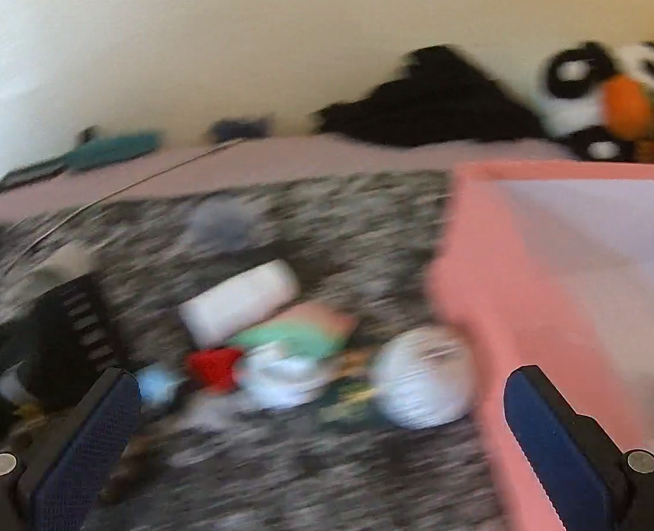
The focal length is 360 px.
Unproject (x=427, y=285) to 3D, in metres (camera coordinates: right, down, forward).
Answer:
(0.089, 0.018, 0.358)

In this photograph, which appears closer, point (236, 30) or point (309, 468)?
point (309, 468)

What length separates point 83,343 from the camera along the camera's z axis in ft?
0.815

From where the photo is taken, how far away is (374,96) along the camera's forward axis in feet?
2.031

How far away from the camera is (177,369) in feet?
0.979

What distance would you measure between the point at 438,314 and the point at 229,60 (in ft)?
1.674

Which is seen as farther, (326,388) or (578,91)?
(578,91)

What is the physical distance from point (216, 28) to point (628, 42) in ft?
2.579

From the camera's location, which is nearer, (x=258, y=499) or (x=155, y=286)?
(x=258, y=499)

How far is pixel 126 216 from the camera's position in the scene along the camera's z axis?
0.442 m

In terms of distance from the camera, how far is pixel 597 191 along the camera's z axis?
0.304 m

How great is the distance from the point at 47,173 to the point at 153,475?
544 mm

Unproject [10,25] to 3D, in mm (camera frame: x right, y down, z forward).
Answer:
(-568, -415, 480)

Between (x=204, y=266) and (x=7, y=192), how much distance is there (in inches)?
16.84

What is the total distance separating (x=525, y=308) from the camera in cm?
21.0

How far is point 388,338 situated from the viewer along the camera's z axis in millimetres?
318

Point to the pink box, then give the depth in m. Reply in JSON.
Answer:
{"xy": [494, 313], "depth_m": 0.243}

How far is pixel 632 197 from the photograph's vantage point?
0.315m
